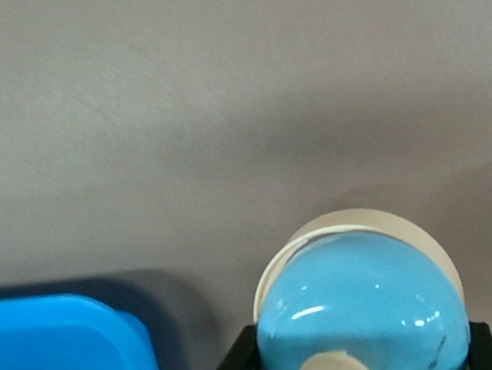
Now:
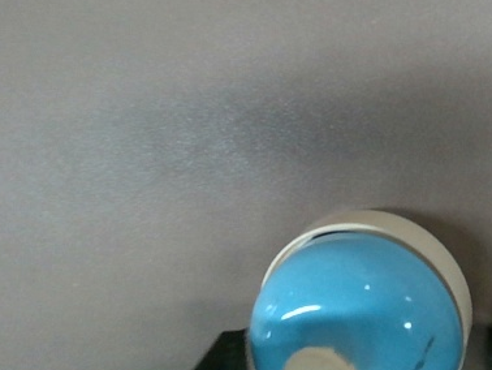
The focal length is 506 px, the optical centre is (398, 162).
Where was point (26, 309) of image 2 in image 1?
out of view
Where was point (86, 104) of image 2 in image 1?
out of view
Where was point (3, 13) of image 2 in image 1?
out of view
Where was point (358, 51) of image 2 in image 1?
out of view
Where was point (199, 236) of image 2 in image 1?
out of view
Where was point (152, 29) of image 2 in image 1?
out of view
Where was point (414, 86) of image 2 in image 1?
out of view
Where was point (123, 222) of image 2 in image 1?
out of view
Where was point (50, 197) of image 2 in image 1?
out of view
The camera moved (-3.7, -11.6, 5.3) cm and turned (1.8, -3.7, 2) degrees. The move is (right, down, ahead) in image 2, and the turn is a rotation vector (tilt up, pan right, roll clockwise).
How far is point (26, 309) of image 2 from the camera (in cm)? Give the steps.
Same point in image 1: out of view, so can't triangulate
Depth by eye ≈ 19.6 cm
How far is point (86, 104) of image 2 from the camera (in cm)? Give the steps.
Same point in image 1: out of view, so can't triangulate
Depth by eye ≈ 17.4 cm
